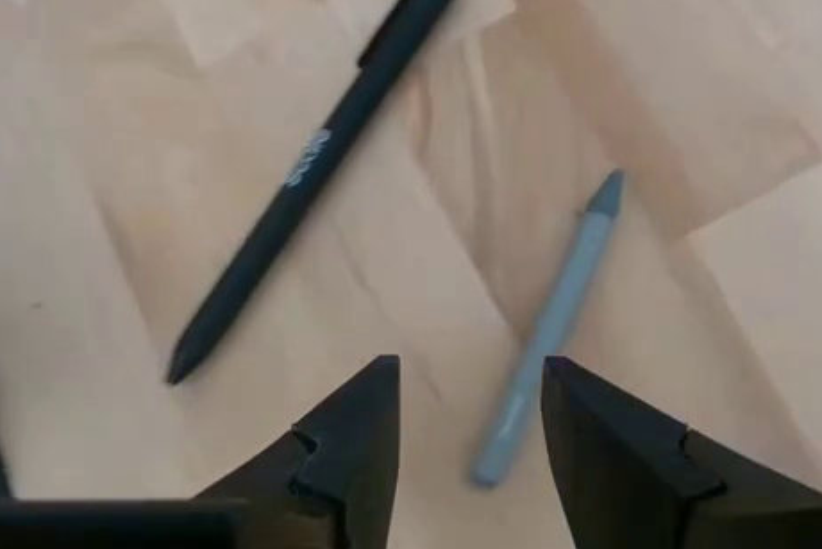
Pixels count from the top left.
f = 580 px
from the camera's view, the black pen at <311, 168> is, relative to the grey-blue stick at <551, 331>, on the left.
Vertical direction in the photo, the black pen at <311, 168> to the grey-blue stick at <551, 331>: down.
